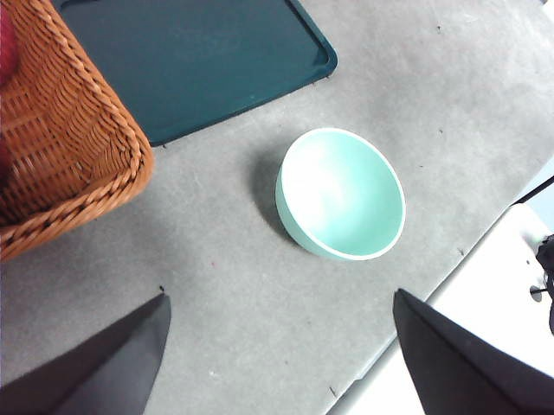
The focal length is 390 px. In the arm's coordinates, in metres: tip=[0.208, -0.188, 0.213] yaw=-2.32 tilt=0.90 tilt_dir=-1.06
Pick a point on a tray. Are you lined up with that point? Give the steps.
Tray: pixel (186, 60)
Going straight down, the gripper lands at: (188, 367)
Gap right in the picture ≈ -0.036 m
Gap up in the picture ≈ 0.270 m
Picture right, in the arm's axes = (cos(yaw), sin(yaw)) = (cos(-2.32), sin(-2.32)) = (-0.681, -0.732)
Picture up, in the arm's axes = (-sin(yaw), cos(yaw)) = (0.732, -0.681)
Move = gap right × picture right + gap up × picture up = -0.036 × (-0.681, -0.732) + 0.270 × (0.732, -0.681) = (0.222, -0.158) m
Target = tip + move = (0.208, -0.188) + (0.222, -0.158) = (0.430, -0.346) m
Distance to move = √(0.222² + (-0.158)²) = 0.272 m
Lined up (within 0.02 m)? 0.272 ≥ 0.02, so no
